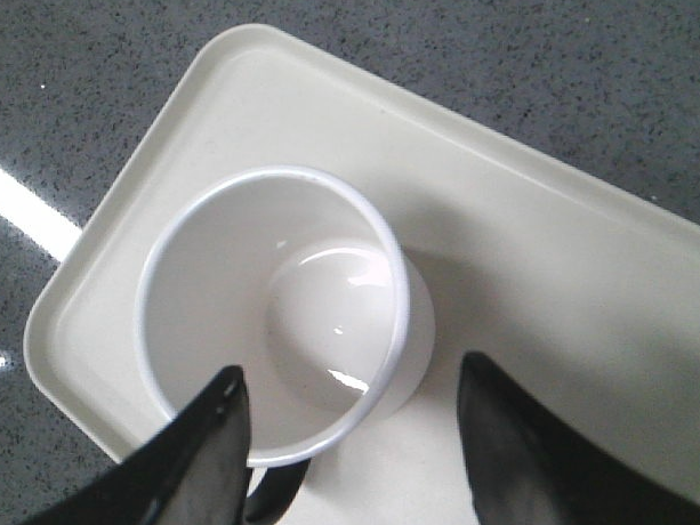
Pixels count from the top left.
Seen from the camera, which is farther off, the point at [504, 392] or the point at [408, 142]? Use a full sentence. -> As for the point at [504, 392] and the point at [408, 142], the farther away is the point at [408, 142].
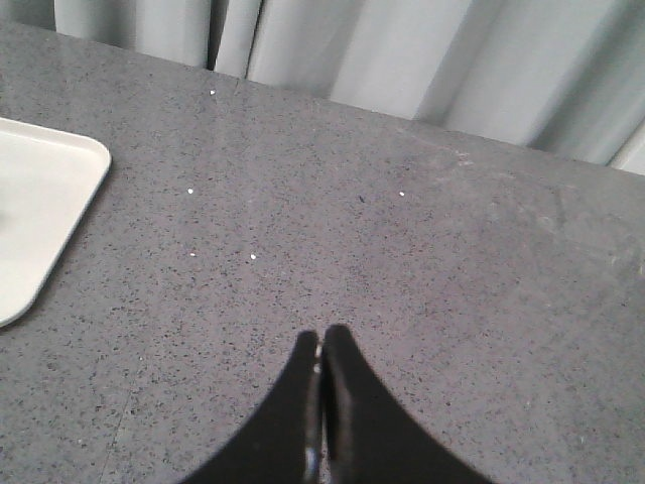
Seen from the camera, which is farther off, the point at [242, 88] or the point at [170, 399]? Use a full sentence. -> As for the point at [242, 88] and the point at [170, 399], the farther away is the point at [242, 88].
